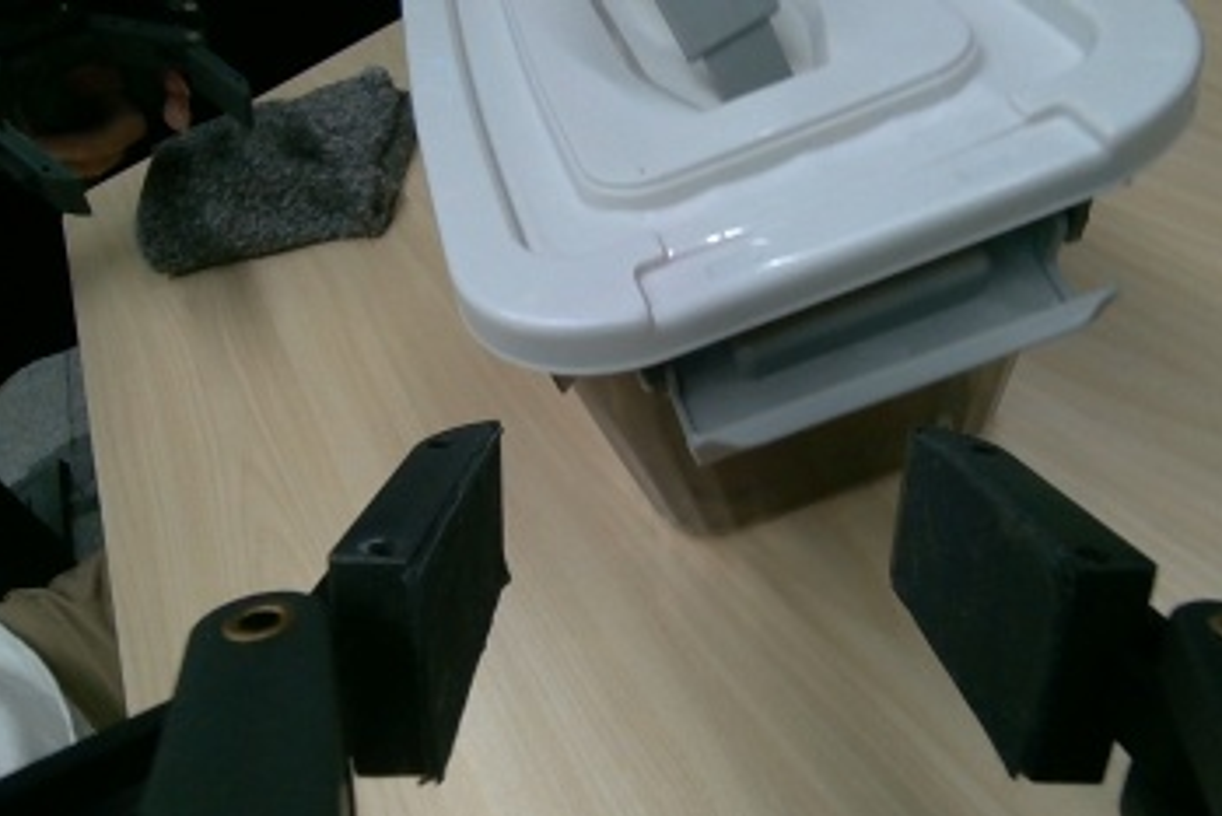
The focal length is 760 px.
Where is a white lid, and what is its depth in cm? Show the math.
Position in the image: (660, 215)
Edges: (432, 187), (1104, 187)
Apparent size = 1104 - 432 = 672 px
Physical size ≈ 14.6 cm
Distance = focal length × physical size / apparent size = 760 × 14.6 / 672 = 16.5 cm
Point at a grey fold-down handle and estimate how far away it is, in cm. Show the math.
Position in the image: (950, 316)
Edges: (681, 416), (1058, 275)
Apparent size = √((1058 - 681)² + (416 - 275)²) = 403 px
Physical size ≈ 8.8 cm
Distance = focal length × physical size / apparent size = 760 × 8.8 / 403 = 16.6 cm
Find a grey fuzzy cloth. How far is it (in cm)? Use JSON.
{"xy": [267, 187], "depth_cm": 42.5}
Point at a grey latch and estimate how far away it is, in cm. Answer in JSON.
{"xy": [747, 43], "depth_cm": 17.7}
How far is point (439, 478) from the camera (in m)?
0.086
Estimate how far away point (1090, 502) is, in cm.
23.8
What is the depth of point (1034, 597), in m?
0.073
